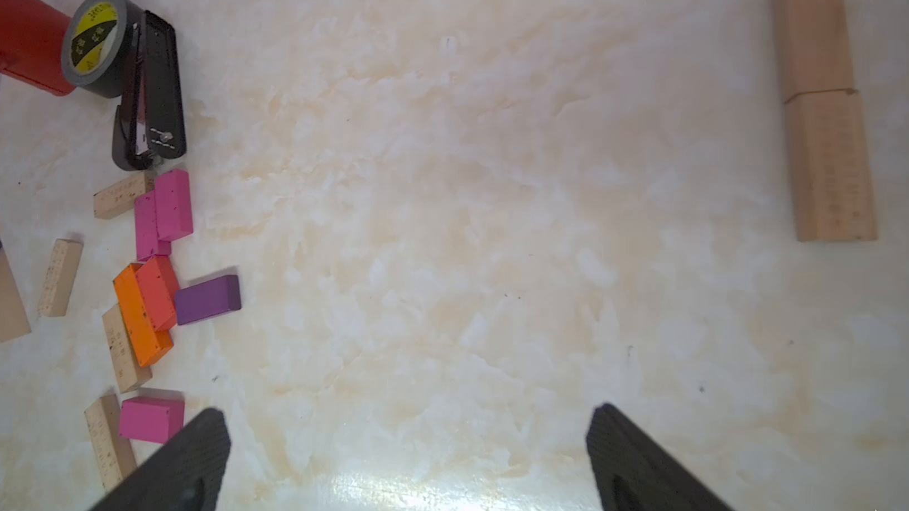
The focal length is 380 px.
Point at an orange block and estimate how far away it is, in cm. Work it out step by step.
Position in the image: (150, 343)
Endpoints: (122, 271), (158, 360)
Size in the image = sqrt((158 - 122)**2 + (360 - 271)**2) = 96 px
Actual size ~ 9.1 cm
Depth = focal length * actual size / size in the image = 380 * 9.1 / 96 = 36.0 cm
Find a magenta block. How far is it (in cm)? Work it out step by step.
Position in the image: (173, 182)
Endpoints: (170, 171), (176, 239)
Size in the image = sqrt((176 - 170)**2 + (239 - 171)**2) = 68 px
Actual size ~ 6.3 cm
Depth = focal length * actual size / size in the image = 380 * 6.3 / 68 = 35.2 cm
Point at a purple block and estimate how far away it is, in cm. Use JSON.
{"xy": [210, 299], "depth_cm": 32.4}
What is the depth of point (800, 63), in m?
0.210
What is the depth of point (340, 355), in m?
0.291
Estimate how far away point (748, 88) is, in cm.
22.7
